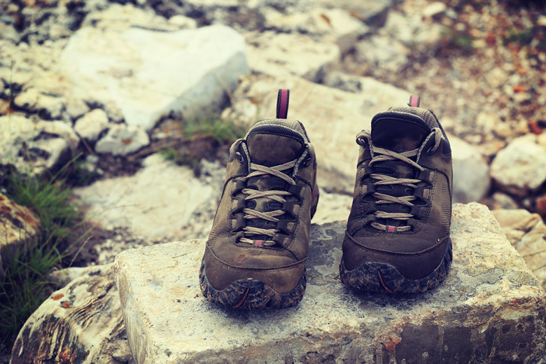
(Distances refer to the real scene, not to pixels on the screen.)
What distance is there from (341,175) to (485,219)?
1266mm

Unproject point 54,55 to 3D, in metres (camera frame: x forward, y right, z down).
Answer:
(3.92, -1.99, -1.15)

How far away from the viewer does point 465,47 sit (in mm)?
5289

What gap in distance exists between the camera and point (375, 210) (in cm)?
190

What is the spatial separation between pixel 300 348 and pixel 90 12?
4101 millimetres

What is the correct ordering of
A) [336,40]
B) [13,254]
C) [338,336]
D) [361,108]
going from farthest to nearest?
1. [336,40]
2. [361,108]
3. [13,254]
4. [338,336]

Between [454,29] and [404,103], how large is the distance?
2.08m

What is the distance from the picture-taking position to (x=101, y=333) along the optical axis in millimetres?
2131

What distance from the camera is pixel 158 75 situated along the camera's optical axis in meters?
3.88

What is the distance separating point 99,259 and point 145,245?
308mm

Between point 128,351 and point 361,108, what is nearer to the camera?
point 128,351

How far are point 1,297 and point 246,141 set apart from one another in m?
1.74

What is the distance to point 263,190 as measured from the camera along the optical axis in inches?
75.0

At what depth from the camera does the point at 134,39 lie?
4.20m

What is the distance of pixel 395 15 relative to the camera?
5797 millimetres

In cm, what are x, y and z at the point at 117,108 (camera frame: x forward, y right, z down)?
(359, -129, -61)

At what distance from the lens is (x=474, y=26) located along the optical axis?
549 centimetres

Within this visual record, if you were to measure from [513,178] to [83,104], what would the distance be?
3.77 m

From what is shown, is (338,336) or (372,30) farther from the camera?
(372,30)

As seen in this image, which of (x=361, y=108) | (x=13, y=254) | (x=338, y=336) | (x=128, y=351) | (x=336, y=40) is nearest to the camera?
(x=338, y=336)

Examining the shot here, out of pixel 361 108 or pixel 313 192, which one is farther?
pixel 361 108

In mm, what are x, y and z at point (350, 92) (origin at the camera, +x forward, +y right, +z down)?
(4352, 783, -903)

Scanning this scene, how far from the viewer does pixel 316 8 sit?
5.42 m
